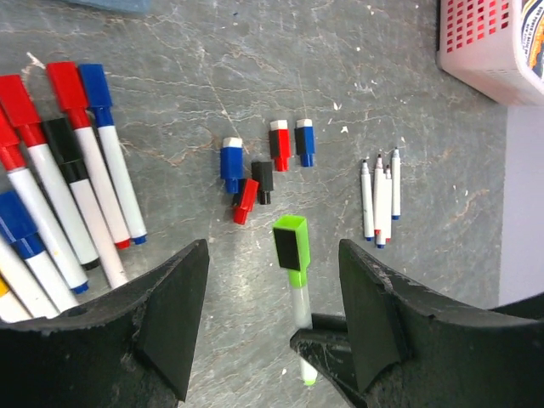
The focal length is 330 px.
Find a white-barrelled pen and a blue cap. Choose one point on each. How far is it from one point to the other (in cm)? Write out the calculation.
White-barrelled pen: at (365, 174), depth ~ 34.7 cm
Blue cap: at (91, 72), depth ~ 17.7 cm
Gap across the image ~ 19.7 cm
Depth gap = 34.7 - 17.7 = 17.0 cm
Distance = sqrt(gap across the image**2 + depth gap**2) = sqrt(19.7**2 + 17.0**2) = 26.0 cm
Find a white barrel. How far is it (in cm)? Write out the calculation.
Pixel: (21, 178)
Opposite edges: (17, 169), (79, 286)
Apparent span = sqrt((79 - 17)**2 + (286 - 169)**2) = 132 px
Actual span ~ 6.7 cm
Distance = focal length * actual span / apparent span = 330 * 6.7 / 132 = 16.8 cm
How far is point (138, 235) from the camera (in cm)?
19.8
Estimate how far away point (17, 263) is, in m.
0.162
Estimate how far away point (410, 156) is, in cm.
41.6
